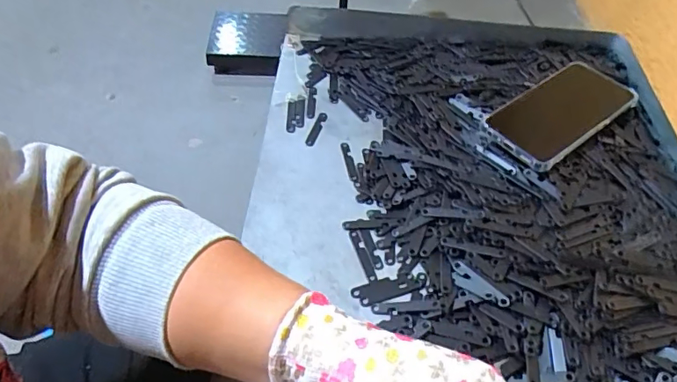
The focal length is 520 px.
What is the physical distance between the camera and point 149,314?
297mm

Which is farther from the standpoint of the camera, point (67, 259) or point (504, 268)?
point (504, 268)

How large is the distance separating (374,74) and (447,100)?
0.093m

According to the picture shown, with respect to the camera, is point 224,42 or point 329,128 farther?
point 224,42

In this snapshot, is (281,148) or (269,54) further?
(269,54)

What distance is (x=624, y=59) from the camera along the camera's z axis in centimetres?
60.6

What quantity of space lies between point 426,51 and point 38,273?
472 mm

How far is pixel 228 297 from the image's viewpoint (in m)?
0.284

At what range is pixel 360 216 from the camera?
45.3 cm

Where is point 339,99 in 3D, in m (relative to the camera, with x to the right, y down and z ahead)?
(0.001, -0.099, 0.561)

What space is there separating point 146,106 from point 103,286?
1.731 m

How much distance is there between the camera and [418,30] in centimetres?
62.3

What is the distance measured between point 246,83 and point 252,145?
22.9 cm

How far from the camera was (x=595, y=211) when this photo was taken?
17.24 inches

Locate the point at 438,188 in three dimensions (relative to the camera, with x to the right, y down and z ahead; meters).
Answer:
(0.089, -0.002, 0.466)

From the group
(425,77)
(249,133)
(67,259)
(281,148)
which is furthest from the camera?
(249,133)

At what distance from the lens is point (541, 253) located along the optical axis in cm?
41.0

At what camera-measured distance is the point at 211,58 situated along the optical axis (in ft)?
6.149

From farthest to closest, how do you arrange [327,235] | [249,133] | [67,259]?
[249,133] > [327,235] > [67,259]

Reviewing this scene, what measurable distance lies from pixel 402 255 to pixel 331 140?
152 millimetres

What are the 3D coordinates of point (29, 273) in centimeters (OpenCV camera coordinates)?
(-17.4, 4.6, 29.5)

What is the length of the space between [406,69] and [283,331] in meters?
0.392

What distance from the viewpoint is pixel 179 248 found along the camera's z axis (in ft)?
0.990
